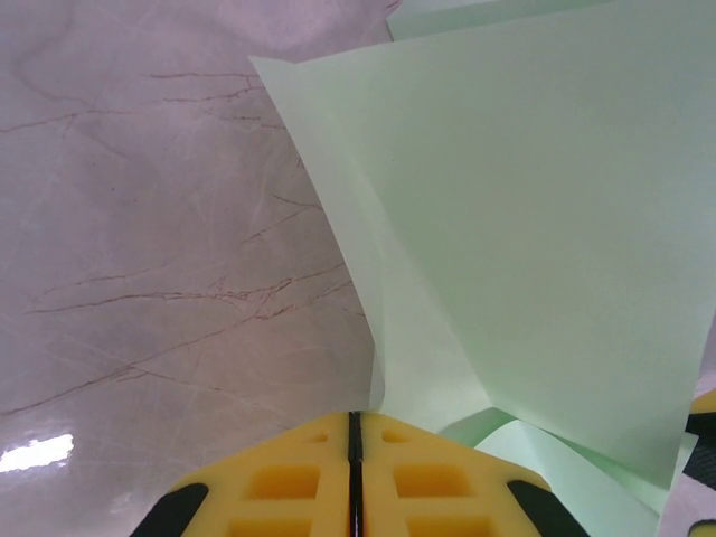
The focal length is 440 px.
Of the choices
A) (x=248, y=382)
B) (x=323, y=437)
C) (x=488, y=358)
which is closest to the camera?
(x=323, y=437)

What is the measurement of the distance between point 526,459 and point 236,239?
10.2 centimetres

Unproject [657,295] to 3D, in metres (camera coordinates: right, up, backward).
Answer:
(0.078, -0.007, -0.111)

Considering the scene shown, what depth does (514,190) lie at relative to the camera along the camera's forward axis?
10.7 cm

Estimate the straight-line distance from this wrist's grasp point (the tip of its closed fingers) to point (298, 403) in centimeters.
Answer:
1.8

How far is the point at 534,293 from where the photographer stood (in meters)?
0.11

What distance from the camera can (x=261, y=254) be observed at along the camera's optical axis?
0.09 meters

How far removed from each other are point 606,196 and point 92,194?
11.7 cm

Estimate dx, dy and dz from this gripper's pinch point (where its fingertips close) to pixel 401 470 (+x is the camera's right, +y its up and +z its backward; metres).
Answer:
(0.007, 0.004, 0.025)

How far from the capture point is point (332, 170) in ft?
0.32

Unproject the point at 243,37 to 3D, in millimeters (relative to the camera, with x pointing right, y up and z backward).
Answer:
(-21, 46, -86)

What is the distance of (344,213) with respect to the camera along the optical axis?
0.327 ft

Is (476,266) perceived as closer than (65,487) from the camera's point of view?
No

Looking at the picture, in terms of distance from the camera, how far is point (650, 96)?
0.10 m

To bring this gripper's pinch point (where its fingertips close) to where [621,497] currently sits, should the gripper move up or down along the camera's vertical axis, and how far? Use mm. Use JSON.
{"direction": "down", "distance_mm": 32}

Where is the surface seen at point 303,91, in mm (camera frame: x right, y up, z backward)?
(-10, 37, -92)

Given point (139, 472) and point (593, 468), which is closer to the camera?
point (139, 472)

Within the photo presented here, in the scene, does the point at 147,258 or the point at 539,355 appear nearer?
the point at 147,258

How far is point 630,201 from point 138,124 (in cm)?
11.5

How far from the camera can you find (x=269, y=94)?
0.09 m

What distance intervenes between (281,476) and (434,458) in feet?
0.08

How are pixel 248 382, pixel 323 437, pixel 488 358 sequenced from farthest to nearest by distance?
pixel 488 358
pixel 248 382
pixel 323 437

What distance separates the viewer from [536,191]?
0.11m

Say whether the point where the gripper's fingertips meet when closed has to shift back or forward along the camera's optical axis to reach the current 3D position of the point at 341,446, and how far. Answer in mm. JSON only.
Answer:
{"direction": "back", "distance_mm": 20}

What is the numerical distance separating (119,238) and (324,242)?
0.136ft

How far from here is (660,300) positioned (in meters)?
0.11
